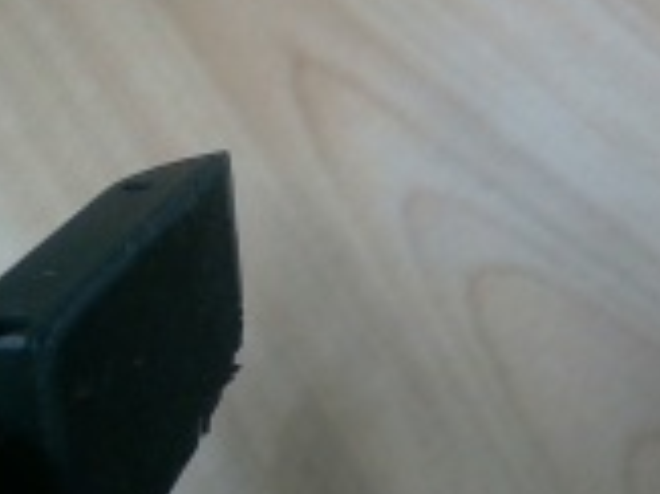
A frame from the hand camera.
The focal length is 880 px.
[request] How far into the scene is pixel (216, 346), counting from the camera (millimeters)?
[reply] ~92 millimetres
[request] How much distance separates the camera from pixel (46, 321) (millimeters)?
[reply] ~68 millimetres
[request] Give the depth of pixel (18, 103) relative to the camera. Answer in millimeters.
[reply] ~147 millimetres
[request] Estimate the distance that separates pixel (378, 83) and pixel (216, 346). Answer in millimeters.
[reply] ~60 millimetres
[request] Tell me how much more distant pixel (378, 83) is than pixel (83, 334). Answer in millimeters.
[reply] ~67 millimetres
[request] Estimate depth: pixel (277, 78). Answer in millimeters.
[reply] ~141 millimetres
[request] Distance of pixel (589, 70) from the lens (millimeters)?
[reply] ~132 millimetres
